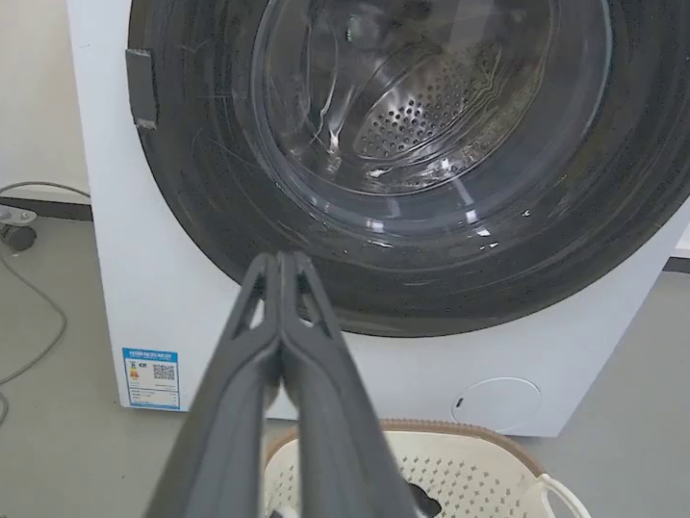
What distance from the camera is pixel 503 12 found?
17.23 inches

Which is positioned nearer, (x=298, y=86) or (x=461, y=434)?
(x=298, y=86)

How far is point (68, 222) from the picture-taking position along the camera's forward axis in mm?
1044

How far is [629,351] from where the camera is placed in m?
0.946

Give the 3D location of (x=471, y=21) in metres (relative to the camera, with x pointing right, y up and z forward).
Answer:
(0.119, 0.224, 0.445)

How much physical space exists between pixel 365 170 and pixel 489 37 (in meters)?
0.176

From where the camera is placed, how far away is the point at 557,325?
1.924ft

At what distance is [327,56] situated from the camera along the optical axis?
1.453ft

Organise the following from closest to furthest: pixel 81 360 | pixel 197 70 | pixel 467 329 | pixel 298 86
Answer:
pixel 197 70
pixel 298 86
pixel 467 329
pixel 81 360

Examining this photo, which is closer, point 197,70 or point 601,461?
point 197,70

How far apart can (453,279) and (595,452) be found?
1.427 feet

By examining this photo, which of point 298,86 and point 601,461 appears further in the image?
point 601,461

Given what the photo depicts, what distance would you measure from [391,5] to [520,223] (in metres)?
0.253

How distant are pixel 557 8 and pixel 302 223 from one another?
30.5 centimetres

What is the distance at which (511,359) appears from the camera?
0.614 m

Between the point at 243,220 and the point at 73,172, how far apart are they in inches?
29.63

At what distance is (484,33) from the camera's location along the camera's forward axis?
45.2 centimetres

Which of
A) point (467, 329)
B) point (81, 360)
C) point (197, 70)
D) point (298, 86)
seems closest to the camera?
point (197, 70)

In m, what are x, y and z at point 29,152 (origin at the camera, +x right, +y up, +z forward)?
(-0.697, 0.234, 0.950)

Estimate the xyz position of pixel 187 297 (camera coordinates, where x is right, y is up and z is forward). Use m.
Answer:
(-0.182, -0.046, 0.526)

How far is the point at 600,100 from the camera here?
17.72 inches

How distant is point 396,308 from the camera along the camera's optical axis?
1.688 ft
